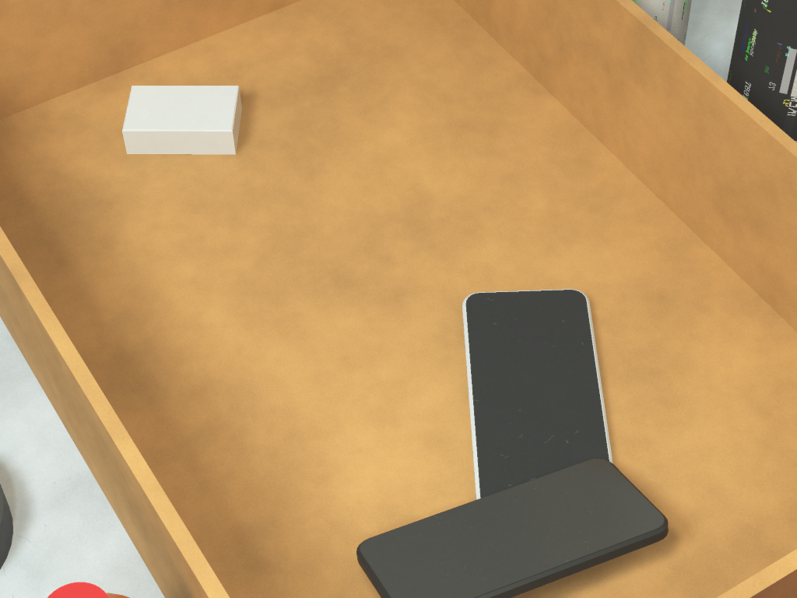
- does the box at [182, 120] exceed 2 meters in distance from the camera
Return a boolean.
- false
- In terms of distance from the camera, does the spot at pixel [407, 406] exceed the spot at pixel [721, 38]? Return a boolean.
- false
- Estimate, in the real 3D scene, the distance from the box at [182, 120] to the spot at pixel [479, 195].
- 0.200 meters
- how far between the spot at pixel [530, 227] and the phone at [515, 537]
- 0.249 meters
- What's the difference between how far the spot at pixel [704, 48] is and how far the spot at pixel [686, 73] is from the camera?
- 0.184 meters
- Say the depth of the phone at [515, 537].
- 0.769 meters
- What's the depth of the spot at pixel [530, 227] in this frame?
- 0.953 meters
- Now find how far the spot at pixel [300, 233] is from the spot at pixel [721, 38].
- 0.344 meters
